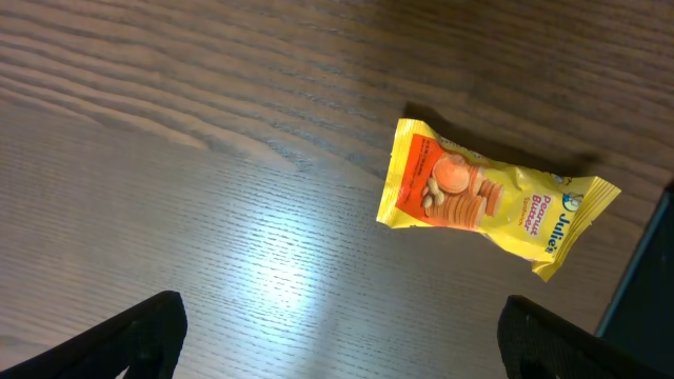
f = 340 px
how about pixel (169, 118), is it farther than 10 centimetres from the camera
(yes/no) yes
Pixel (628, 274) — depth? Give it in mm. 220 millimetres
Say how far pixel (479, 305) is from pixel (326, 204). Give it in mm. 127 millimetres
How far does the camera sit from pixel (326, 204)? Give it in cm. 22.7 centimetres
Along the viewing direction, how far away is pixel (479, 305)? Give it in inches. 9.3 inches
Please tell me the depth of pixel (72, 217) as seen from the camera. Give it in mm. 246 millimetres
